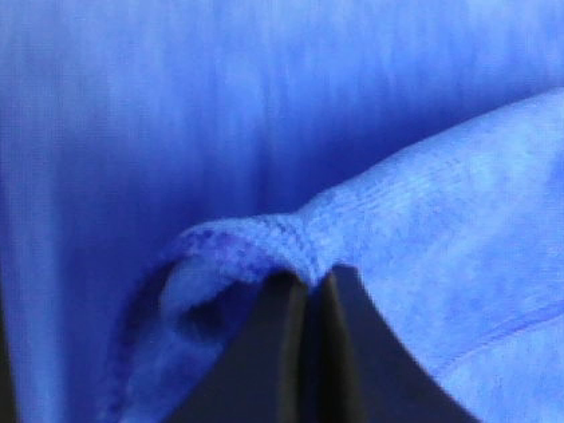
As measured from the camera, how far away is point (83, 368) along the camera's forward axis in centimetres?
20.2

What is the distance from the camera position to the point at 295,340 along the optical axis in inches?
3.76

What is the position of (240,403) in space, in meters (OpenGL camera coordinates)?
(-0.005, -0.021, -0.078)

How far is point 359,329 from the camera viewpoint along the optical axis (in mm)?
94

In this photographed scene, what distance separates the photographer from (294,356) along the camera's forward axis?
0.093m

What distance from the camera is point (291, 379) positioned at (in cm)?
8.6

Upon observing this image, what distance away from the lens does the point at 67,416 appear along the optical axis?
20.1cm

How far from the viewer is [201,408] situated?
7.7cm

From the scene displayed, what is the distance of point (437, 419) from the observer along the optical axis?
0.074 m

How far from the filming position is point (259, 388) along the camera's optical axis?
0.081 m
